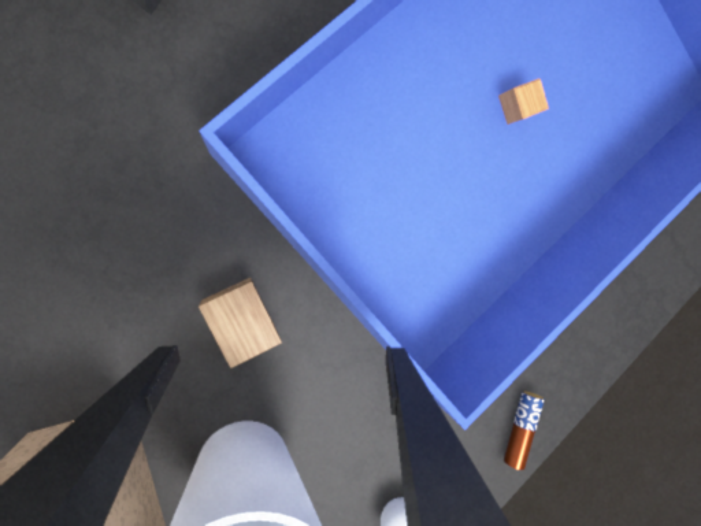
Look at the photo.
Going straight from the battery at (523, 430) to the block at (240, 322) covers 20.1cm.
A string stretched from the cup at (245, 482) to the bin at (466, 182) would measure 20.7cm.
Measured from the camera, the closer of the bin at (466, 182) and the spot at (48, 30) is the spot at (48, 30).
